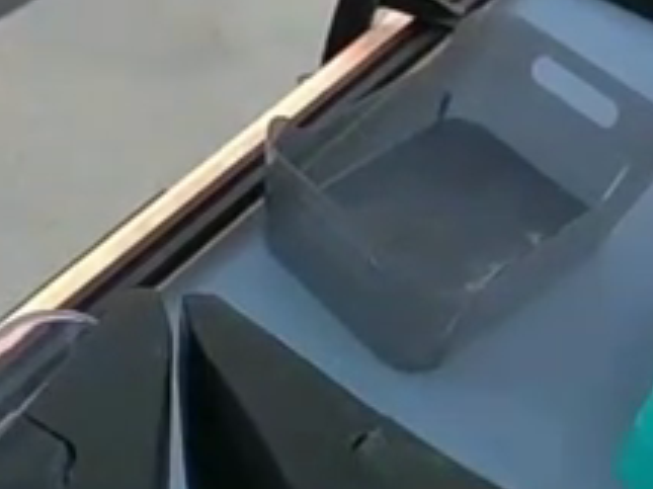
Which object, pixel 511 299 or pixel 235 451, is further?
pixel 511 299

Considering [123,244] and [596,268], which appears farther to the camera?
[596,268]

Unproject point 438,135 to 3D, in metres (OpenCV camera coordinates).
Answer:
(0.066, -0.069, 0.646)

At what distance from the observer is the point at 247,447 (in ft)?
0.256

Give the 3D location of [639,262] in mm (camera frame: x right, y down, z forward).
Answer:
(170, 8, 616)

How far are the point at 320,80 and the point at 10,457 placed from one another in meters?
0.593

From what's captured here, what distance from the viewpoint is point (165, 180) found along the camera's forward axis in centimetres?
169.8

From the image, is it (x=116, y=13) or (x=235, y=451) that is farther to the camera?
(x=116, y=13)

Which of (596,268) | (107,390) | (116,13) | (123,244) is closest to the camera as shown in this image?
(107,390)

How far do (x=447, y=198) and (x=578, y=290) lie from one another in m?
0.086

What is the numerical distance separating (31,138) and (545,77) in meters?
1.230

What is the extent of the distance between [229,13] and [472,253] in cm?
153.7

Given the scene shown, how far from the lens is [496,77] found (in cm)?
63.4

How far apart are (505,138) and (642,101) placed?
8.9cm

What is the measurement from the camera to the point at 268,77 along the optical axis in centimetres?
191.6

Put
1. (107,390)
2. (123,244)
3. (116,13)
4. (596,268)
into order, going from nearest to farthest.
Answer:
1. (107,390)
2. (123,244)
3. (596,268)
4. (116,13)

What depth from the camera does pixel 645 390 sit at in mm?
557

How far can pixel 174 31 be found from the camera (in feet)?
6.431

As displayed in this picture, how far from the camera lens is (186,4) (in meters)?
2.024

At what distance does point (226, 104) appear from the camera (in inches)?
72.68

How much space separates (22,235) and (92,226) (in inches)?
4.63

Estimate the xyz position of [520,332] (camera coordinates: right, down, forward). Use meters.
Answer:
(0.098, 0.045, 0.567)

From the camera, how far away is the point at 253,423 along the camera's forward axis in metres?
0.077
